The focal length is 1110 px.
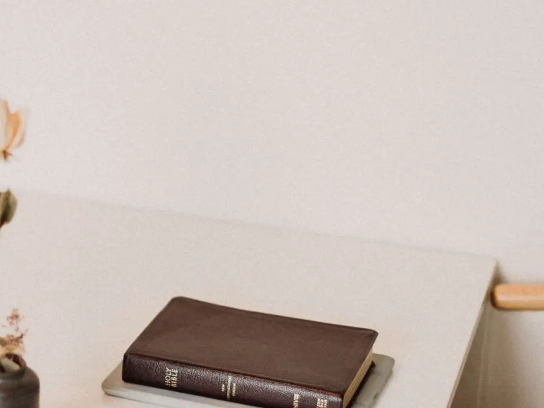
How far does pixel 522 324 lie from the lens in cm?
169

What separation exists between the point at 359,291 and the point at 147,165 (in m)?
0.42

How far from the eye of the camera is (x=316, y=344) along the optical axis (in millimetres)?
1283

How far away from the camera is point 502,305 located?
1.59 meters

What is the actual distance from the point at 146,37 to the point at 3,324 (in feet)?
1.81

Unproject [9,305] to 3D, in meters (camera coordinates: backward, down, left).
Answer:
(-1.40, 0.13, 0.34)

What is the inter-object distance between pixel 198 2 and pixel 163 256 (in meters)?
0.38

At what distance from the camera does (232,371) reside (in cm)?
120

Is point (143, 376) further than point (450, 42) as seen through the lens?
No

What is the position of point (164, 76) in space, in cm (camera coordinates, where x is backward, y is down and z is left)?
(-168, -19, 16)

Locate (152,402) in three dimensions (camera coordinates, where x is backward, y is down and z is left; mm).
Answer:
(-1209, 217, 130)

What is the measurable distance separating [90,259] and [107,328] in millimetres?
207

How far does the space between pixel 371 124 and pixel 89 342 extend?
1.81ft

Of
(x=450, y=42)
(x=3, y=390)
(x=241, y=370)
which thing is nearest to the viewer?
(x=3, y=390)

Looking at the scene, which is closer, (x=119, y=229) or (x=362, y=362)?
(x=362, y=362)

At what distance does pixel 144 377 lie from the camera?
3.97ft

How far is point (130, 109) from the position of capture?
1.71m

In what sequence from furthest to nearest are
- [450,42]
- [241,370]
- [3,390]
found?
[450,42] → [241,370] → [3,390]

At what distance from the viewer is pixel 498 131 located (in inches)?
62.9

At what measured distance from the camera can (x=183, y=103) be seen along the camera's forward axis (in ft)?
5.55

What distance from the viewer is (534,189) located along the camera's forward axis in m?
1.61

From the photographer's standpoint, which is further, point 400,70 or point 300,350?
point 400,70

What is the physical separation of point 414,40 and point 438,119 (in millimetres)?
118
